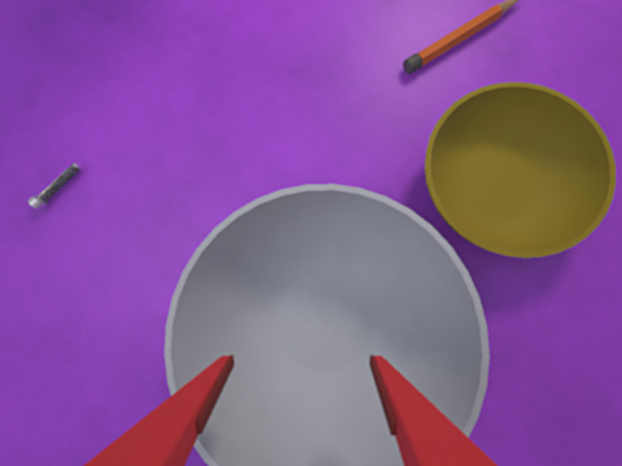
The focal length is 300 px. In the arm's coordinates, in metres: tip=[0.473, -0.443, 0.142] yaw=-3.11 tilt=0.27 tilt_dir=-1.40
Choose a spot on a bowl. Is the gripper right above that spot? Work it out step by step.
Bowl: pixel (321, 327)
Going straight down, the gripper lands at: (311, 327)
Gap right in the picture ≈ 0.006 m
Gap up in the picture ≈ 0.000 m
Picture right, in the arm's axes = (cos(yaw), sin(yaw)) = (cos(-3.11), sin(-3.11)) = (-1.000, -0.032)
Picture up, in the arm's axes = (-sin(yaw), cos(yaw)) = (0.032, -1.000)
Move = gap right × picture right + gap up × picture up = 0.006 × (-1.000, -0.032) + 0.000 × (0.032, -1.000) = (-0.006, 0.000) m
Target = tip + move = (0.473, -0.443) + (-0.006, 0.000) = (0.467, -0.443) m
Length of the move = √((-0.006)² + 0.000²) = 0.006 m
Lined up (within 0.02 m)? 0.006 < 0.02, so yes
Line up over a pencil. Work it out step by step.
Pencil: pixel (456, 37)
Going straight down, the gripper lands at: (311, 327)
Gap right in the picture ≈ 0.097 m
Gap up in the picture ≈ 0.186 m
Picture right, in the arm's axes = (cos(yaw), sin(yaw)) = (cos(-3.11), sin(-3.11)) = (-1.000, -0.032)
Picture up, in the arm's axes = (-sin(yaw), cos(yaw)) = (0.032, -1.000)
Move = gap right × picture right + gap up × picture up = 0.097 × (-1.000, -0.032) + 0.186 × (0.032, -1.000) = (-0.091, -0.189) m
Target = tip + move = (0.473, -0.443) + (-0.091, -0.189) = (0.382, -0.632) m
Length of the move = √((-0.091)² + (-0.189)²) = 0.210 m
Already lined up (within 0.02 m)? 0.210 ≥ 0.02, so no
